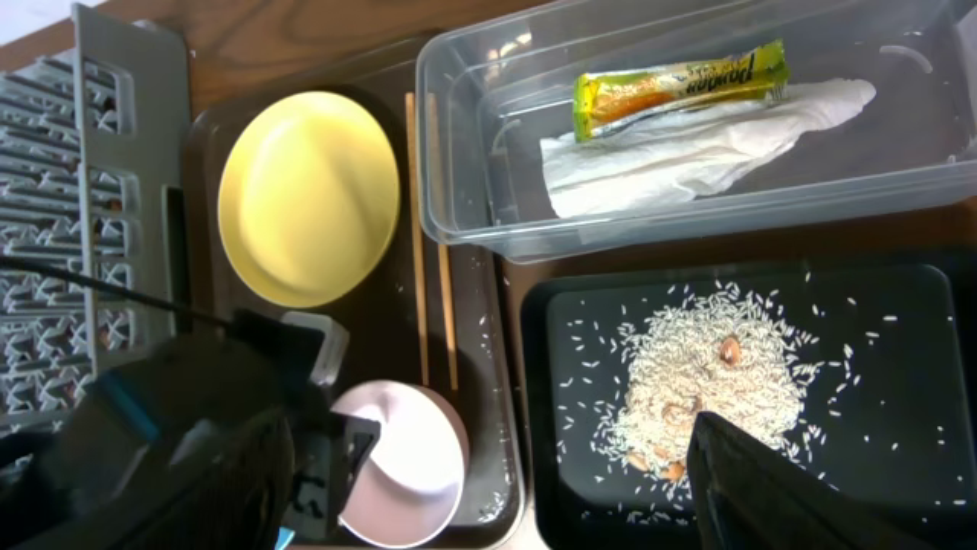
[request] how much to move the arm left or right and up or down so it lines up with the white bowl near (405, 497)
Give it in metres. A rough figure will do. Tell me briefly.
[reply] 0.06 m to the left and 0.25 m down, roughly.
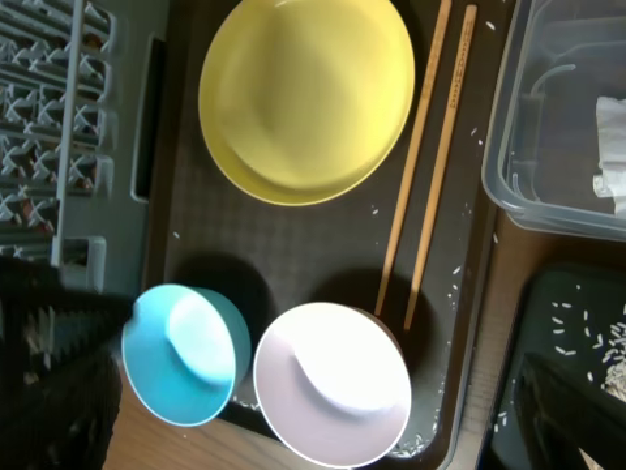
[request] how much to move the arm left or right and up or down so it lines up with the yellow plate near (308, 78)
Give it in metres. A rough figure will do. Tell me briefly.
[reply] 0.00 m to the left and 0.04 m up, roughly.
